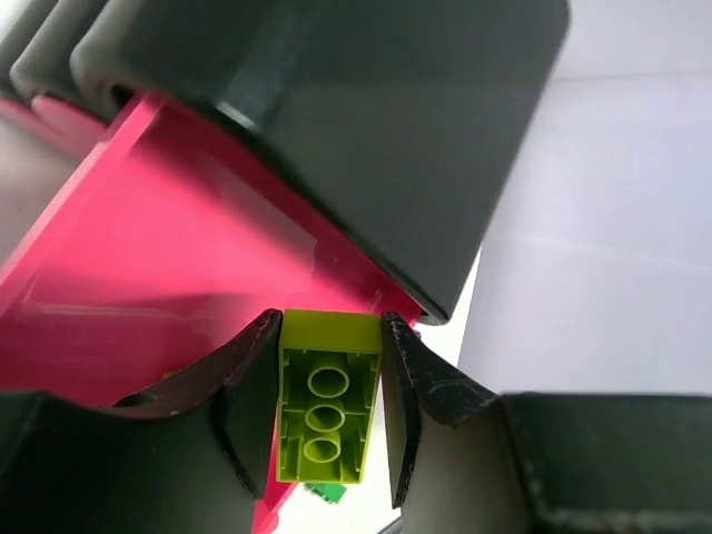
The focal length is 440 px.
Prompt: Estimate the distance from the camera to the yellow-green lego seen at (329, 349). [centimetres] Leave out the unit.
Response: 12.8

